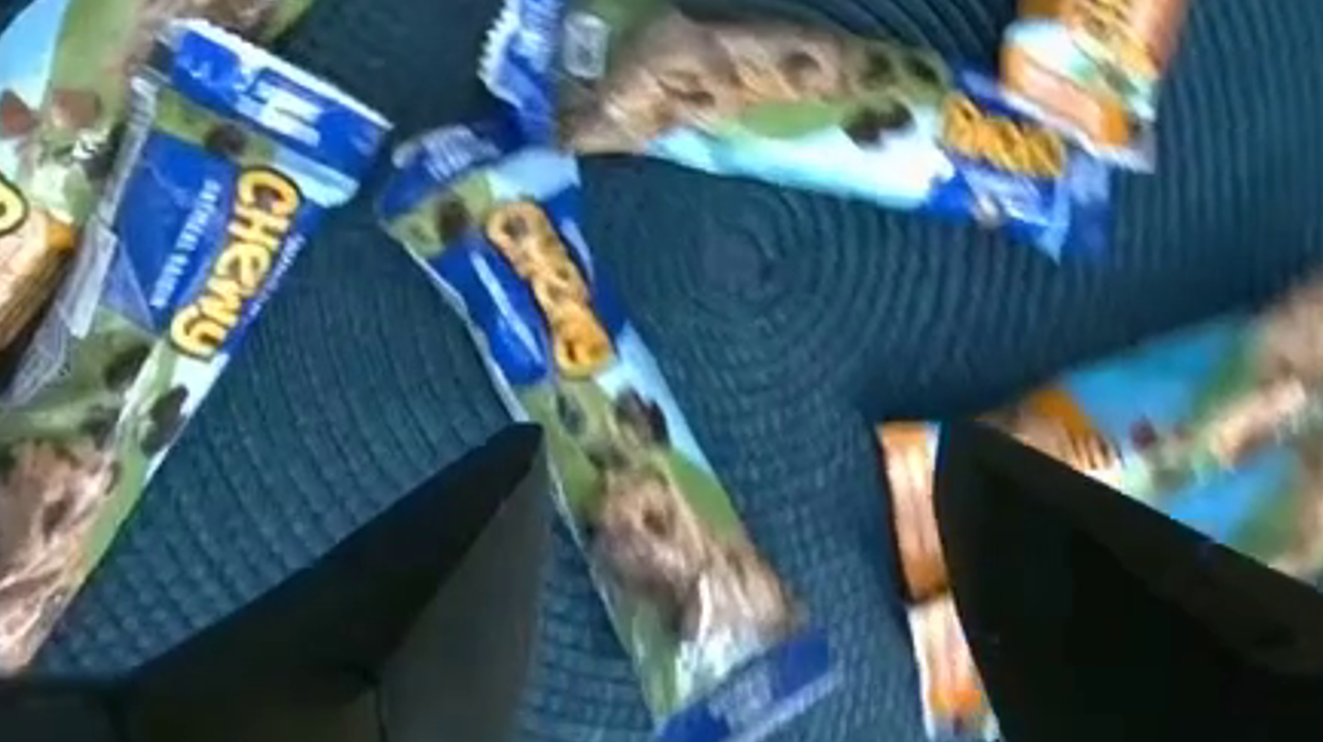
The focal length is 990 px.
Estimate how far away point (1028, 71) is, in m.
0.209
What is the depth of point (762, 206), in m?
0.209
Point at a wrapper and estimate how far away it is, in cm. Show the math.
Position in the image: (725, 642)
Edges: (451, 129), (759, 733)
Size in pixels = sqrt((759 - 451)^2 + (733 - 129)^2) = 678 px
True size ≈ 13.9 cm
Distance from the camera = focal length * true size / size in pixels = 990 * 13.9 / 678 = 20.3 cm
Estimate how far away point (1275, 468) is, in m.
0.231
